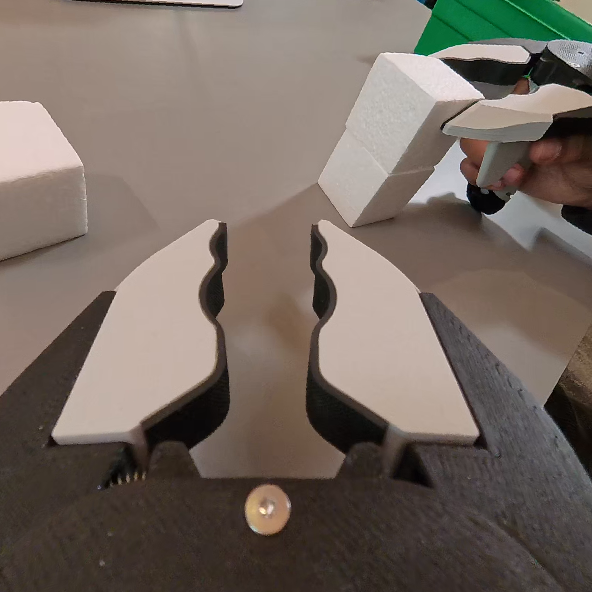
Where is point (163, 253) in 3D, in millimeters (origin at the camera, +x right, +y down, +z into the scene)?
(-38, -13, 104)

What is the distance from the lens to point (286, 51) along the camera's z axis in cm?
38.0

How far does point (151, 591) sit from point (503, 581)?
0.041 m

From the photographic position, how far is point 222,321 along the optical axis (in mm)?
192

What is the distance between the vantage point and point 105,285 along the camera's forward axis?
179 mm

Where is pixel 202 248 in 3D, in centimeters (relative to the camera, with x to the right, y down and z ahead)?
(-2.8, -1.5, 10.7)

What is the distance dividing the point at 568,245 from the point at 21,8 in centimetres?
51.1

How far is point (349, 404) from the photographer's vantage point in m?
0.071

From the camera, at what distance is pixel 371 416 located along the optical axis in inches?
2.74

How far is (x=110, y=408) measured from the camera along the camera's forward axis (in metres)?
0.067

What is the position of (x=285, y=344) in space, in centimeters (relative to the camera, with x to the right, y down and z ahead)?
(-0.7, 2.3, 19.9)

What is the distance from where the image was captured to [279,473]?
0.168 meters

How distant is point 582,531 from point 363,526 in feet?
0.101

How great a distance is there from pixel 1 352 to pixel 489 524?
0.172 m

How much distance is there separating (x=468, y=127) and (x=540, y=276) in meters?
0.168

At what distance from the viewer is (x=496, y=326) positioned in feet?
0.868

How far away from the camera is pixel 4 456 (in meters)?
0.060

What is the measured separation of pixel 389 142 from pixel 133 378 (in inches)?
7.82
